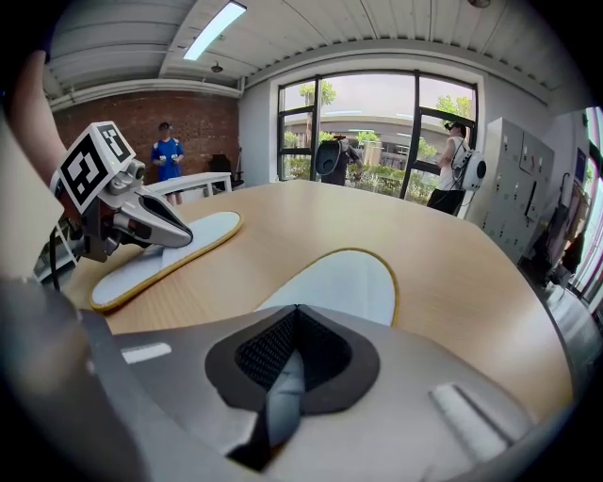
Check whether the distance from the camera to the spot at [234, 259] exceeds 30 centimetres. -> no
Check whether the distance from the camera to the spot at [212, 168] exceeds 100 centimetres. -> yes
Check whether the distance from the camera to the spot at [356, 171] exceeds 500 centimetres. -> no
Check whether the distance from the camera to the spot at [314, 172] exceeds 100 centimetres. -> yes
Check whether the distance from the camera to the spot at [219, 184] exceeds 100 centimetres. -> yes
